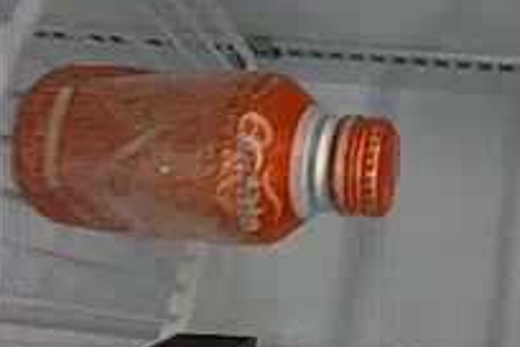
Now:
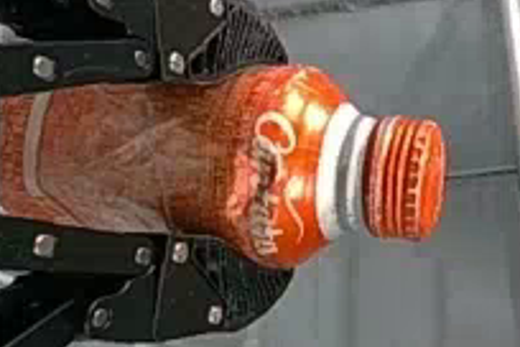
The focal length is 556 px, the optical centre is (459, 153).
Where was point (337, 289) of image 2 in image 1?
hidden
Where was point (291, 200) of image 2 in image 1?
moved
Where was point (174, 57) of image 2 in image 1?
moved
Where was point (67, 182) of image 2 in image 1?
moved
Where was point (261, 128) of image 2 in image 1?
moved
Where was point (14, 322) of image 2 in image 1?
on the gripper
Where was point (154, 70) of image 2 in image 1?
moved
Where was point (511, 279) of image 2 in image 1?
out of view
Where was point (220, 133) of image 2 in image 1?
moved
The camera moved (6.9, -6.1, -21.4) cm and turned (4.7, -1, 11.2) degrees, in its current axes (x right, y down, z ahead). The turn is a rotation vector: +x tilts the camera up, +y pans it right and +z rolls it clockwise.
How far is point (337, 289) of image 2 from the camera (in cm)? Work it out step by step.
Same point in image 1: hidden, so can't triangulate
Depth by eye ≈ 57.7 cm
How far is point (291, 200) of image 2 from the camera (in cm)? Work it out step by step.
Same point in image 1: it moved, so can't triangulate
Depth by eye ≈ 14.2 cm
